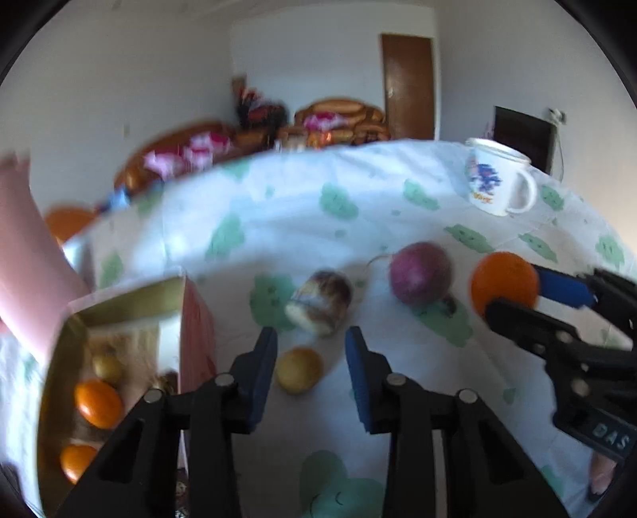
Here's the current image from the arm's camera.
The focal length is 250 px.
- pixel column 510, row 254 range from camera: 4.1 in.
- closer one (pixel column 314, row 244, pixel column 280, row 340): Pixel column 280, row 340.
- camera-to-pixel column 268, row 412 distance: 5.0 in.
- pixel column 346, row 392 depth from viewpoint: 5.2 in.
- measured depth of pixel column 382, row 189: 12.5 in.
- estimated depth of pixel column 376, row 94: 121.1 in.
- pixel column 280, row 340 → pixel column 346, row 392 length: 2.4 in.
